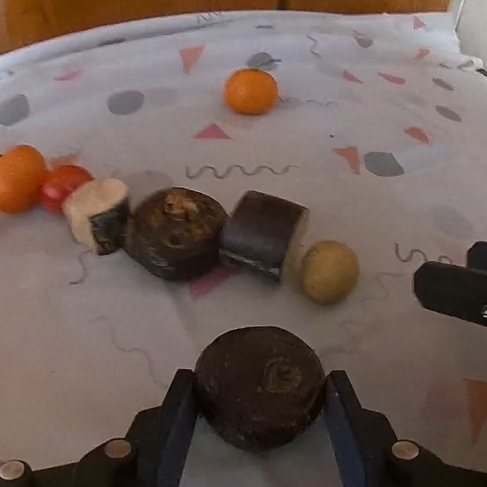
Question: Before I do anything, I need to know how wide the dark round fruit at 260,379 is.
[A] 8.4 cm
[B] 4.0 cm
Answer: [B]

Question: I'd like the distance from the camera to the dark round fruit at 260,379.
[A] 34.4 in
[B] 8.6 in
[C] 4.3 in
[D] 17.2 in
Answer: [C]

